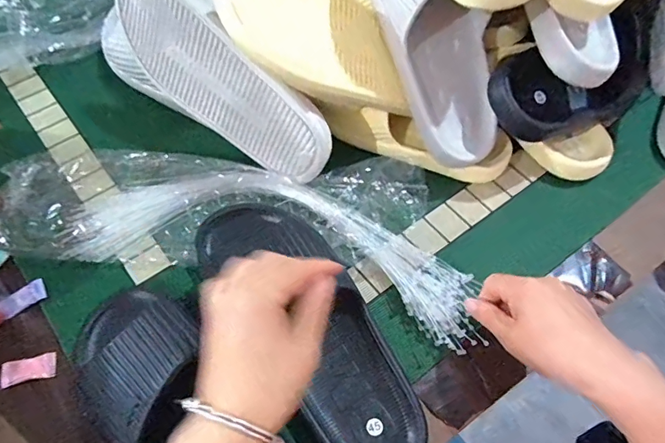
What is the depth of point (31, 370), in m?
0.392
